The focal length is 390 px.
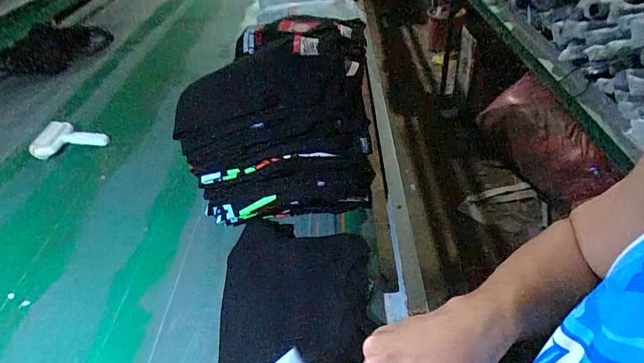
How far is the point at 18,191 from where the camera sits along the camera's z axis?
2.887ft

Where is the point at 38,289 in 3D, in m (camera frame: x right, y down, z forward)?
(-0.471, 0.180, 0.660)

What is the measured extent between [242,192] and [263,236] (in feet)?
0.27

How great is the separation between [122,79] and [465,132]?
65.19 inches

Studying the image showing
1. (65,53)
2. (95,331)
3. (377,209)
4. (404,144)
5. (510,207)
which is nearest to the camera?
(95,331)

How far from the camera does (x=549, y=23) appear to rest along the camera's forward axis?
1.15 meters

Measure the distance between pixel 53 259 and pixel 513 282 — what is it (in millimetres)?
737

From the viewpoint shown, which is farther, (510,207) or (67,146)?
(510,207)

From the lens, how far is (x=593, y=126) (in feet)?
5.05

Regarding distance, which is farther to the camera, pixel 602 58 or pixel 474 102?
pixel 474 102

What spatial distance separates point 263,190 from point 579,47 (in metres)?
0.93

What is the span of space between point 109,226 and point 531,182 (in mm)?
1799

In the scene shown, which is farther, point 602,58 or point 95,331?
point 602,58

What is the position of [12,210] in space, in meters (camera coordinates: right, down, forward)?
(-0.638, 0.060, 0.819)

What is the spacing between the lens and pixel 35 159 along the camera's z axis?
922mm

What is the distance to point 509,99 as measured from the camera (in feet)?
6.34

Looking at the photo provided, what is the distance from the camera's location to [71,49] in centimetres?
133.0

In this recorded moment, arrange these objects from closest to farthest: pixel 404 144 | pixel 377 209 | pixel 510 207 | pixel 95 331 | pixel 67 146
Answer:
1. pixel 95 331
2. pixel 377 209
3. pixel 67 146
4. pixel 510 207
5. pixel 404 144

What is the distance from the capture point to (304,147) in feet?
1.97

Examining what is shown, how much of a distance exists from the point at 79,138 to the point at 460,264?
1584 mm

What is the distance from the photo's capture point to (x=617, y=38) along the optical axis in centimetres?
93.5

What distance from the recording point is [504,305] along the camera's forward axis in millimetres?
315

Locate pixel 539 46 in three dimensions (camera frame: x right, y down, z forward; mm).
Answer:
(644, -398, 1150)
